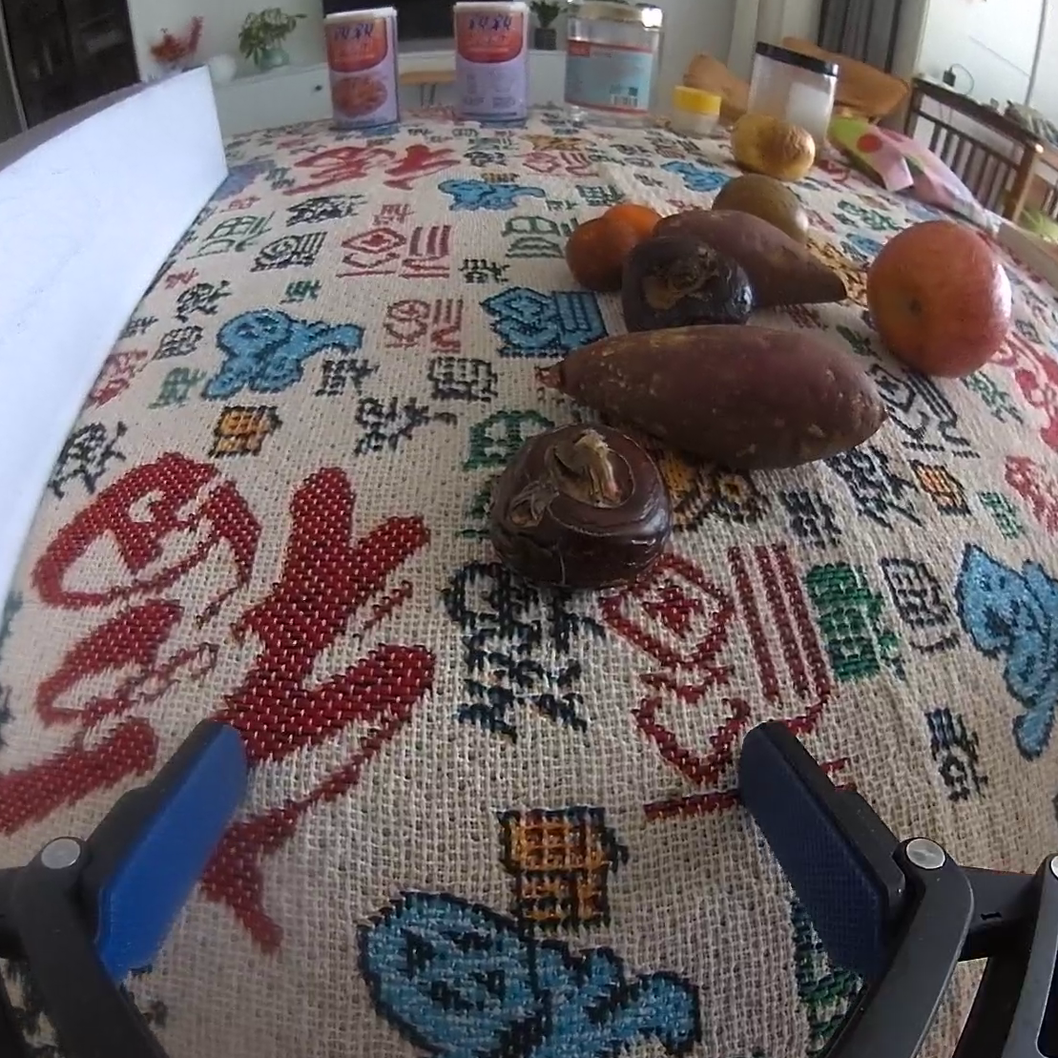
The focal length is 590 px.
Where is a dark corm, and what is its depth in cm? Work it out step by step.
Location: (580, 522)
Edges: (489, 506), (670, 506)
Span in the image = 670 - 489 = 181 px
Physical span ~ 4.0 cm
Distance = focal length * physical span / span in the image = 590 * 4.0 / 181 = 13.0 cm
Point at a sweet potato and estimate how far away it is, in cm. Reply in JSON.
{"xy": [723, 396], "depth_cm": 13.7}
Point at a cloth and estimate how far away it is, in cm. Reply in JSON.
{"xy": [346, 653], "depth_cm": 12.5}
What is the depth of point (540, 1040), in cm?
7.8
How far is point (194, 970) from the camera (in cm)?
8.3
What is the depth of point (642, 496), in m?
0.125
